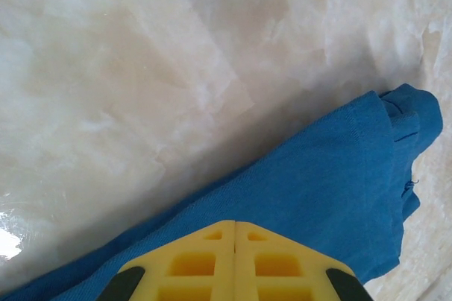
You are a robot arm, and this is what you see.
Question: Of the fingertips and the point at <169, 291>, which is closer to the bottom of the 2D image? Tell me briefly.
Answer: The point at <169, 291> is nearer the bottom of the 2D image than the fingertips.

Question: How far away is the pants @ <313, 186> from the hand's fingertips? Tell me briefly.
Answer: About 13.6 centimetres from the pants @ <313, 186>.

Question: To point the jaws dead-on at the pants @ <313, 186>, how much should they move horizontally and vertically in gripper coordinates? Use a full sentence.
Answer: Move the gripper 5.7 centimetres to the right and 6.1 centimetres down.

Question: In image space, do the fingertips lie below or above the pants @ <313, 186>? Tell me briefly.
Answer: The fingertips appear below the pants @ <313, 186> in the image.

